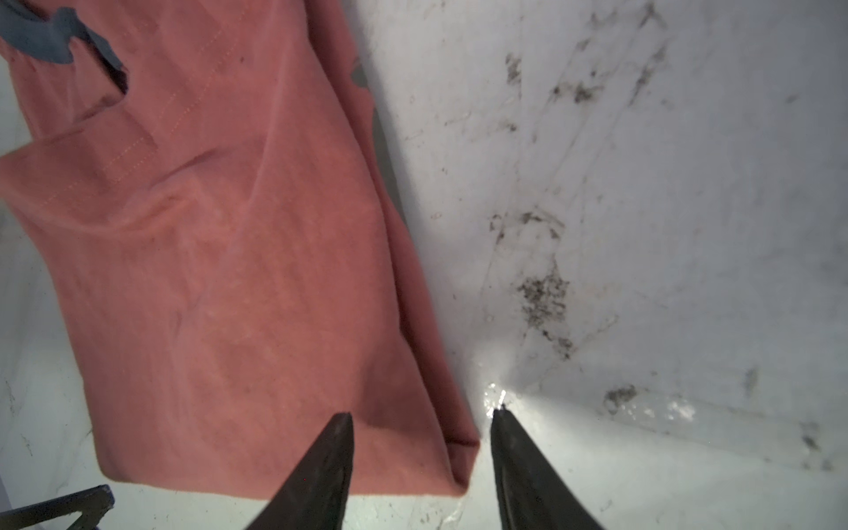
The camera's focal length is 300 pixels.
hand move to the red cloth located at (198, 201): left 100 mm, up 51 mm, forward 67 mm
